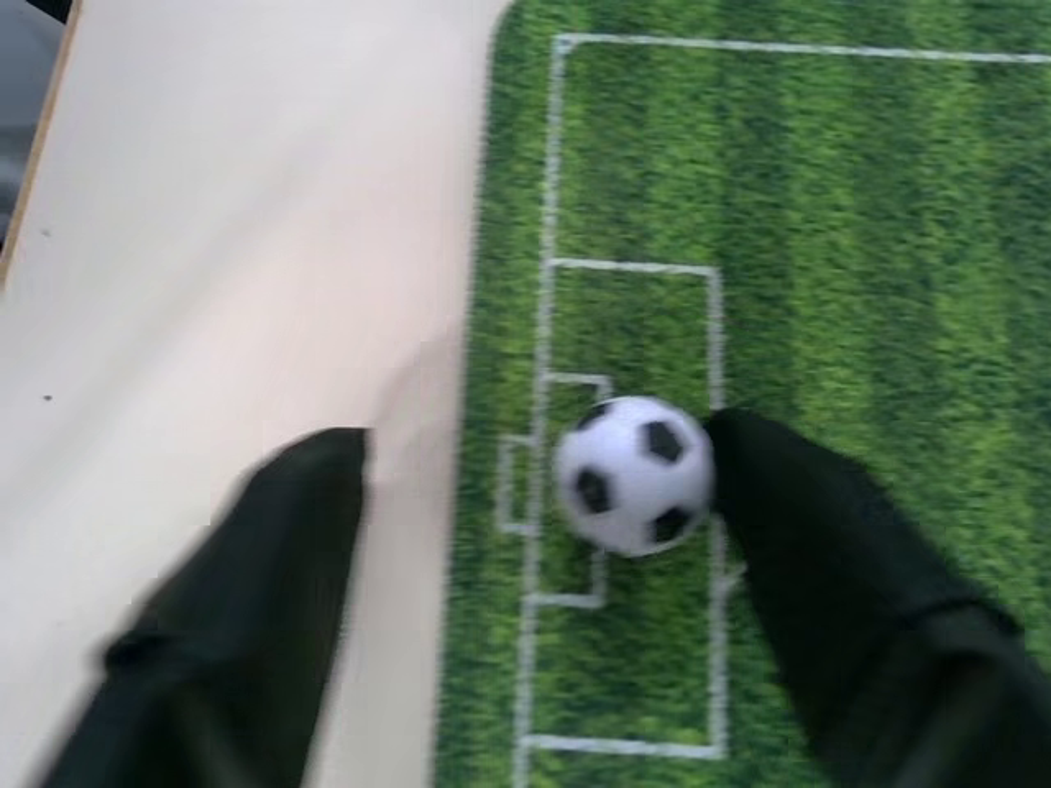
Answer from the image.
Tell me if the soccer ball would slide into a 1 cm opening without touching the sides. Answer yes or no.
No
